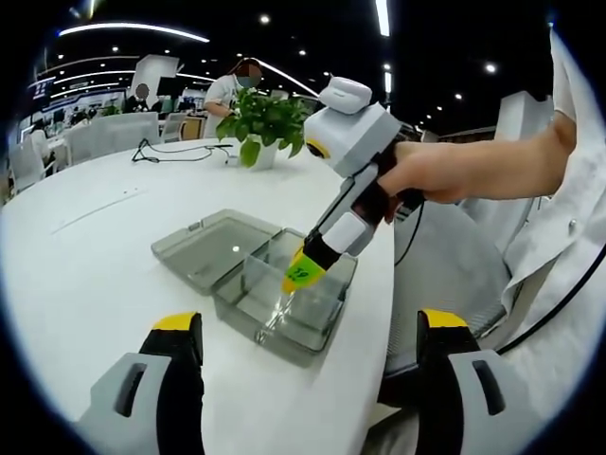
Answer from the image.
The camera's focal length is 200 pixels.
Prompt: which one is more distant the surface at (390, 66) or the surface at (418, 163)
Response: Of the two, the surface at (390, 66) and the surface at (418, 163), the farther is the surface at (390, 66).

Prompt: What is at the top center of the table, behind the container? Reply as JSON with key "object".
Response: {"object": "leafy green potted plant"}

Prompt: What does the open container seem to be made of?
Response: Translucent plastic

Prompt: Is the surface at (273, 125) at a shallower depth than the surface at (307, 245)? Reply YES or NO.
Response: NO

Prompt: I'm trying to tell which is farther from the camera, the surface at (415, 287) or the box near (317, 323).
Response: Of the surface at (415, 287) and the box near (317, 323), the more distant from the viewpoint is the surface at (415, 287).

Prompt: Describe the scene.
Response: In a large, open office-like space, a person's arm reaches in from the right holding a gripper device with a yellow-green tip over an open, see-through container on a white table. A leafy green plant stands farther back on the table, and people and chairs are visible in the background. Two gripper fingers with yellow tips show at the bottom of the view.

